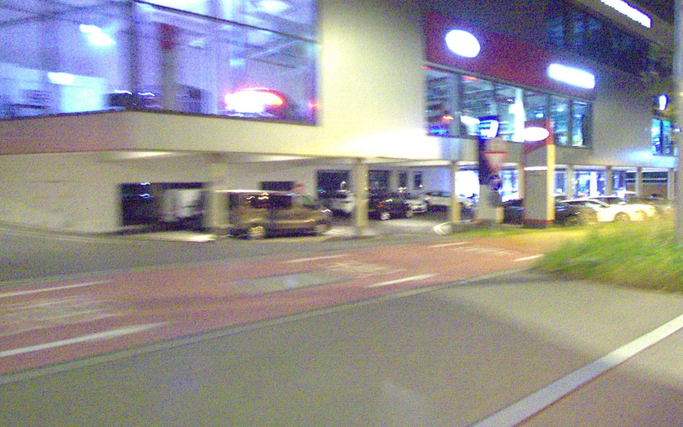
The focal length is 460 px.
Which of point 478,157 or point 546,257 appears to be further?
point 478,157

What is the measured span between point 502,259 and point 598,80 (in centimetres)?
2601

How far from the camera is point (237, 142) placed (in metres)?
14.1

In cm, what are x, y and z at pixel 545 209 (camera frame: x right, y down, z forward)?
(808, -17, 1842)

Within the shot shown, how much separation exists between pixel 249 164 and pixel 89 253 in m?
18.7

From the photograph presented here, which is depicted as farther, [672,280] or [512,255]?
[512,255]

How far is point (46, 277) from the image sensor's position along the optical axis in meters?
6.51

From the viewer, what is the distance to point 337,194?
30364 mm

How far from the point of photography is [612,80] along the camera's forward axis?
103 feet

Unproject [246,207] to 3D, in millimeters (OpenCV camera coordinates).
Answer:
(-3734, -231, 18005)

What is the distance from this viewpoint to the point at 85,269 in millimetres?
7236

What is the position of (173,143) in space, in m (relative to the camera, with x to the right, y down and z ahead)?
(-4.74, -1.89, 12.85)

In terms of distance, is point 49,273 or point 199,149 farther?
point 199,149

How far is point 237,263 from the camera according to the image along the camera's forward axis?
8.01 metres

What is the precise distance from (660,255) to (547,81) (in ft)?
65.8

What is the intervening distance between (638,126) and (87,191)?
121ft

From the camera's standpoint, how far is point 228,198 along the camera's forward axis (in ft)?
60.2

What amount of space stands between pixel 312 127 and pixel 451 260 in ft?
27.5

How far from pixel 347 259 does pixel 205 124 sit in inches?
281

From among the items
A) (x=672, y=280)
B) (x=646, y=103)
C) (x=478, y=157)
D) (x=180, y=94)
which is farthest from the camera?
(x=646, y=103)

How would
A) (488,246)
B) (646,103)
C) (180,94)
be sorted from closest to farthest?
(488,246), (180,94), (646,103)

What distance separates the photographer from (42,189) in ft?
65.4

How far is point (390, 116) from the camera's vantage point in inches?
718
